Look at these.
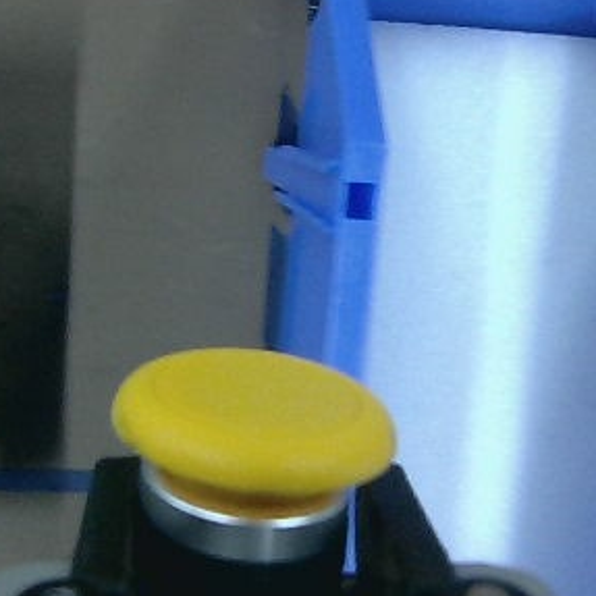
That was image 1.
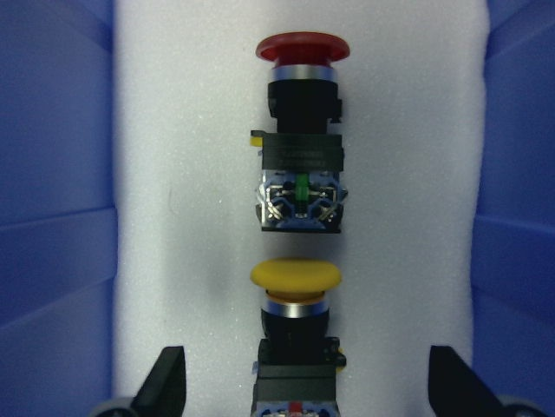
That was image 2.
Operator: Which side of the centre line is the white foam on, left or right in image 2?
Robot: left
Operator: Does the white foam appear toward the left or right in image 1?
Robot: right
